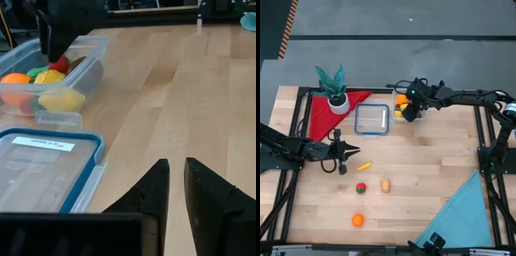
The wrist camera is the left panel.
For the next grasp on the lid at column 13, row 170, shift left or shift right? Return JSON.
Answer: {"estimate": "left"}
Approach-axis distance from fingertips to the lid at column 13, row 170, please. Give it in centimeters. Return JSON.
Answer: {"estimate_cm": 14.4}
